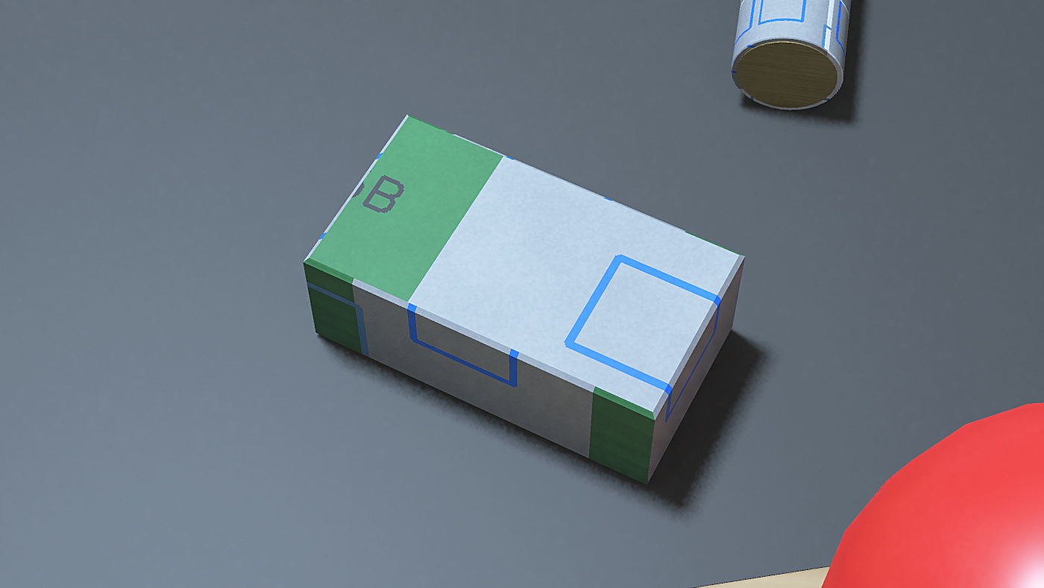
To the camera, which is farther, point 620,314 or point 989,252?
point 989,252

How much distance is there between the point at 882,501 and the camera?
9.91 inches

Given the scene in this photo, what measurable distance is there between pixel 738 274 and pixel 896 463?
42mm

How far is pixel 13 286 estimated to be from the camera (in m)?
0.334

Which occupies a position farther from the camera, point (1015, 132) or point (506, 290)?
point (1015, 132)

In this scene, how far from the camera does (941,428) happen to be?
12.51 inches

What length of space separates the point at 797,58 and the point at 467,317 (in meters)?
0.087

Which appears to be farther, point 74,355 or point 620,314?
point 74,355

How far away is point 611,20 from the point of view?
36.8 cm

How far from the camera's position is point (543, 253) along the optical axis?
30.8 cm

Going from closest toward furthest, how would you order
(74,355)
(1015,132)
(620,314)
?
1. (620,314)
2. (74,355)
3. (1015,132)

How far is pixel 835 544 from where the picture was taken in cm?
30.6

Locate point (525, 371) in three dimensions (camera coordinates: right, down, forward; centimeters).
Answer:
(0.1, 1.3, 30.1)

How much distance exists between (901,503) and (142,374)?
142 mm

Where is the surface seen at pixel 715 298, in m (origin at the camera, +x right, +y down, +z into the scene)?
(0.032, 0.001, 0.304)

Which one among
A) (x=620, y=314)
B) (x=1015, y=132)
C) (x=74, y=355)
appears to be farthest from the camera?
(x=1015, y=132)

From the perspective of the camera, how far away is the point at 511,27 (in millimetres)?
367

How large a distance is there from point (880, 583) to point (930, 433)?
8.3 centimetres

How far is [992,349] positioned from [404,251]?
0.348ft

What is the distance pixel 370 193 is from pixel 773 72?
0.273ft

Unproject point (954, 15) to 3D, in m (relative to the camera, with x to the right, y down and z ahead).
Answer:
(0.086, -0.056, 0.369)

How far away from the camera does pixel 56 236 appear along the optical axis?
0.340 m

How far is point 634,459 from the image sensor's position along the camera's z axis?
1.003 ft
